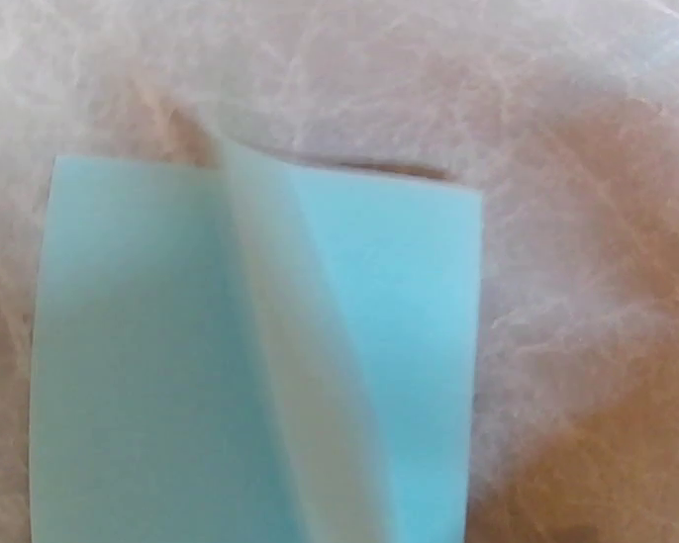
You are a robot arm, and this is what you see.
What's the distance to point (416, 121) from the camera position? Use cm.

16.9 centimeters.

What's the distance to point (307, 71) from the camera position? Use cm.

16.0 centimeters.

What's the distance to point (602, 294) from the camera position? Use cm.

18.3 centimeters.

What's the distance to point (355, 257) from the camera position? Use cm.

15.4 centimeters.

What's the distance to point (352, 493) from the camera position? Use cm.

14.2 centimeters.

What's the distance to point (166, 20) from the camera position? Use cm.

14.9 centimeters.

